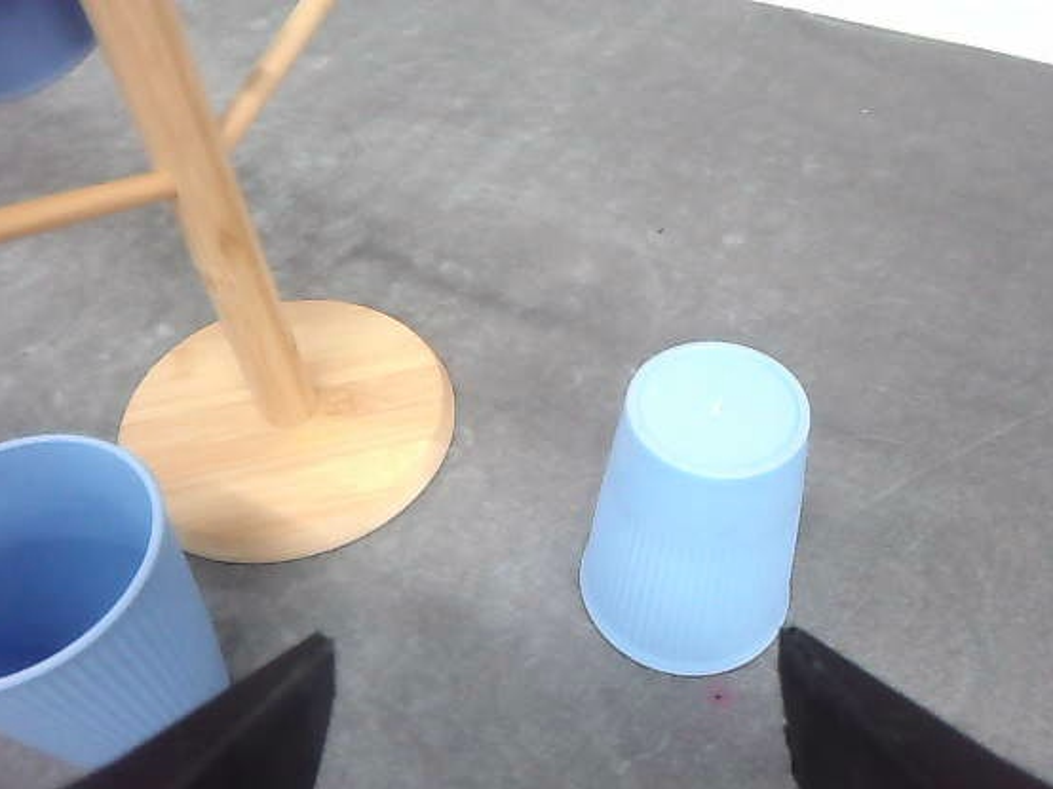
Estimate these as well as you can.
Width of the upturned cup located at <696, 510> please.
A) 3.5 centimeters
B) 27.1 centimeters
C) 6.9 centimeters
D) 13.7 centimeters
C

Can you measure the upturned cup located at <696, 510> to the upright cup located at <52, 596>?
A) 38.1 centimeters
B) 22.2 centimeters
B

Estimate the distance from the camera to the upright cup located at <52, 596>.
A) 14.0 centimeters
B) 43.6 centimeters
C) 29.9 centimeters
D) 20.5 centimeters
C

